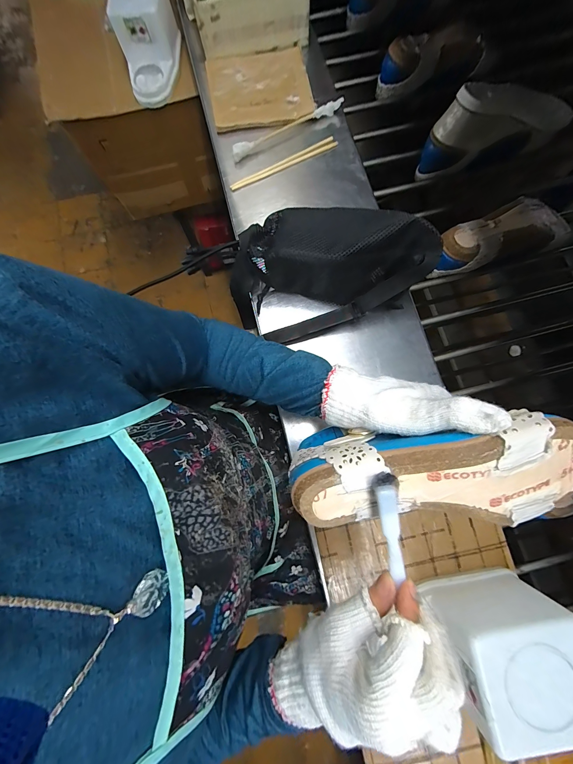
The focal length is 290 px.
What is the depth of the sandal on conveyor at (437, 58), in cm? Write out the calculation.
Endpoints: (378, 74), (485, 48)
Actual size ≈ 20.4 cm
Apparent size = sqrt((485 - 378)^2 + (74 - 48)^2) = 110 px
Distance = focal length * actual size / apparent size = 290 * 20.4 / 110 = 53.8 cm
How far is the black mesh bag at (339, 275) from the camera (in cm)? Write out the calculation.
Endpoints: (233, 300), (435, 227)
Actual size ≈ 29.6 cm
Apparent size = sqrt((435 - 233)^2 + (300 - 227)^2) = 215 px
Distance = focal length * actual size / apparent size = 290 * 29.6 / 215 = 39.9 cm
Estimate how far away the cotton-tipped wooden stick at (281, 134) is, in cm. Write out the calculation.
Endpoints: (232, 155), (343, 102)
Actual size ≈ 20.8 cm
Apparent size = sqrt((343 - 232)^2 + (155 - 102)^2) = 123 px
Distance = focal length * actual size / apparent size = 290 * 20.8 / 123 = 49.0 cm
